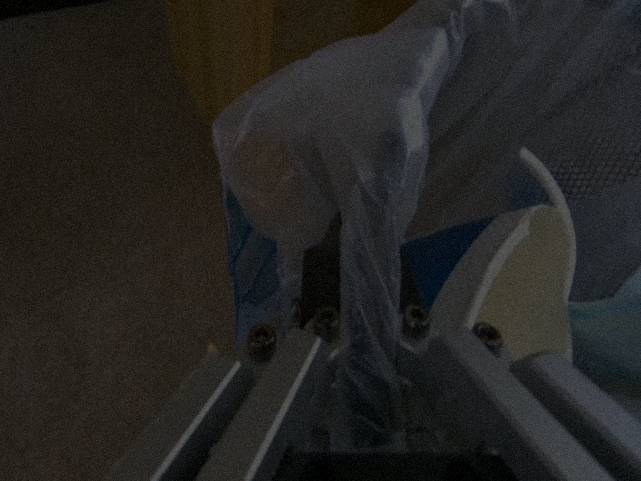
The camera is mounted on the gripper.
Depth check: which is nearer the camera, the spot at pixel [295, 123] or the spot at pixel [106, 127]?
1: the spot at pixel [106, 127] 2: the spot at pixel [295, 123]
2

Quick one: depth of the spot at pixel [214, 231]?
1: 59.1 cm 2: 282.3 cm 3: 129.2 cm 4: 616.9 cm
1

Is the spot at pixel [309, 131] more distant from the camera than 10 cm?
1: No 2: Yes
2

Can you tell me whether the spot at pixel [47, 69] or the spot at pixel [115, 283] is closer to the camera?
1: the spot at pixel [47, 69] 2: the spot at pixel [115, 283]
2

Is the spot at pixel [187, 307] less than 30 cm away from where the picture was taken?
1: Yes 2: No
2

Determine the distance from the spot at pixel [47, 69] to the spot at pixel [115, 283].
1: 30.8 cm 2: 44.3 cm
2

